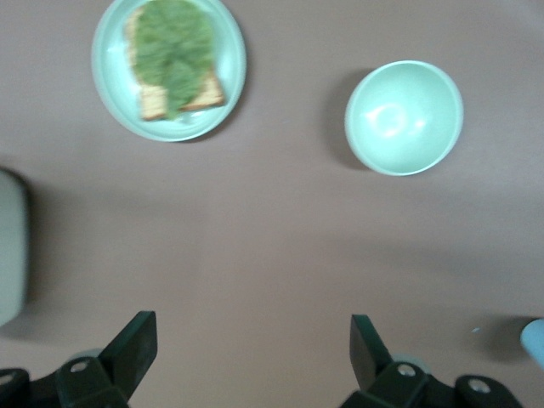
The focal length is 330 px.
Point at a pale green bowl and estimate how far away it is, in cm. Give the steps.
Pixel: (405, 108)
Edges: (345, 118), (462, 118)
Size in the image = 462 − 345 = 117 px
Physical size ≈ 14.1 cm
Depth = focal length × physical size / size in the image = 330 × 14.1 / 117 = 39.8 cm
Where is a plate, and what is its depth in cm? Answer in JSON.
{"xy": [117, 88], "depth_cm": 44.6}
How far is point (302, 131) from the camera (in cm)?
45.8
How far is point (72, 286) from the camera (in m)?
0.526
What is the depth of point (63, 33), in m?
0.451
